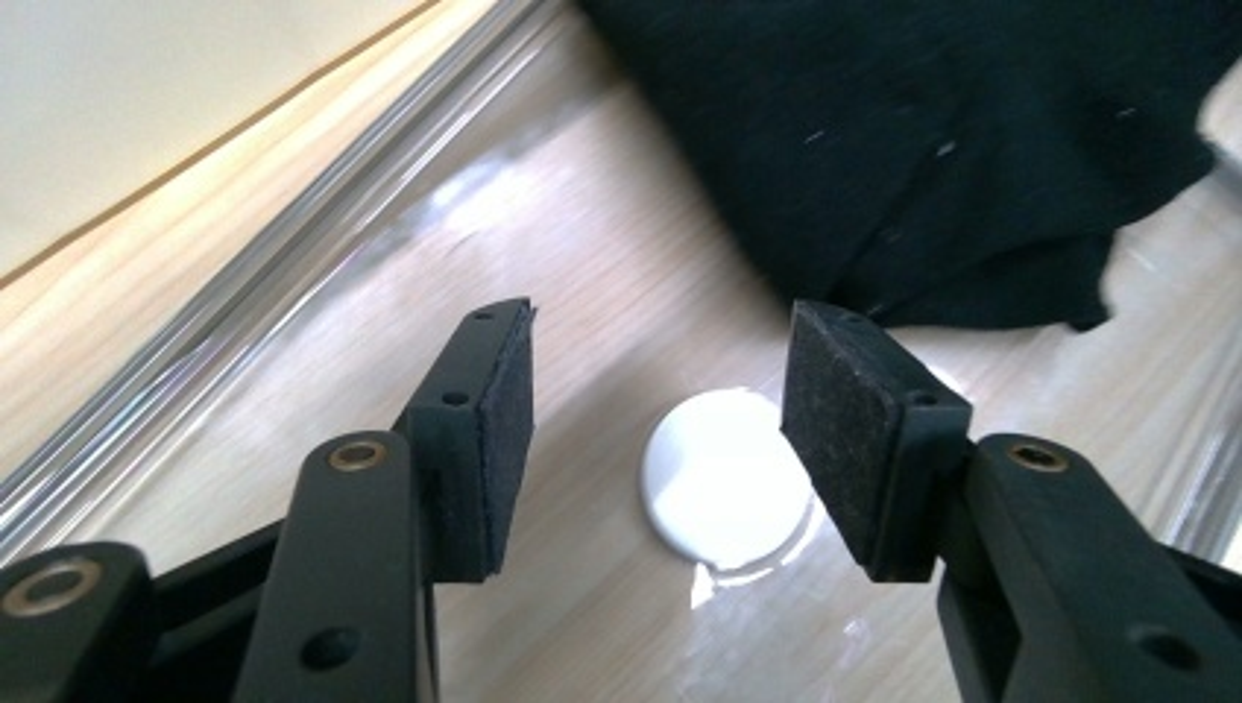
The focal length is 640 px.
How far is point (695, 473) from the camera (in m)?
0.130
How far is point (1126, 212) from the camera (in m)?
0.147
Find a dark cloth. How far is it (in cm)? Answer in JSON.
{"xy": [906, 144], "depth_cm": 14.0}
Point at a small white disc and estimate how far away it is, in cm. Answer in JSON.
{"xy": [727, 475], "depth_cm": 13.1}
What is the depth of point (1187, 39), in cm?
15.4
